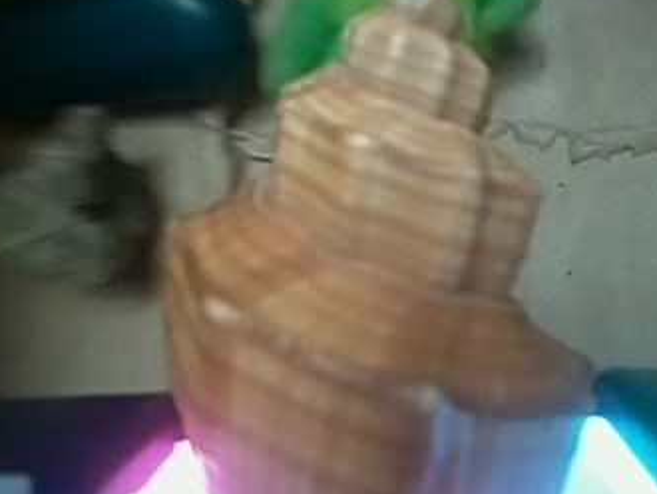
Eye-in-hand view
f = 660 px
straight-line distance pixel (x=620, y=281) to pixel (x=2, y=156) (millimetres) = 141
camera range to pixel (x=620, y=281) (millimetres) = 134
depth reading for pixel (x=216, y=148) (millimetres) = 145
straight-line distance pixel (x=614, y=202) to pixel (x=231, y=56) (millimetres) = 85
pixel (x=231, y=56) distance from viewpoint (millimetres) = 133
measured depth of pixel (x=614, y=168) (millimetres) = 134
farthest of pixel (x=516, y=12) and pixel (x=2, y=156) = pixel (x=2, y=156)
